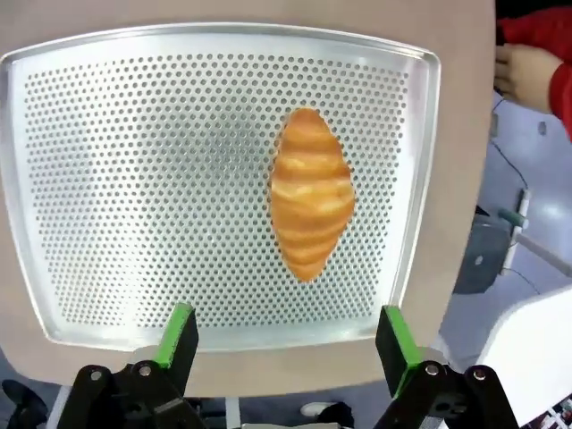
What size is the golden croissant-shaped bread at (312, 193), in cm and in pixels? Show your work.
Actual size ~ 14.1 cm
Edge pixels: (312, 110), (312, 278)
Size in the image = 278 - 110 = 168 px
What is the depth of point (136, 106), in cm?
23.2
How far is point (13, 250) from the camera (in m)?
0.252
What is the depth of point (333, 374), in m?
0.380
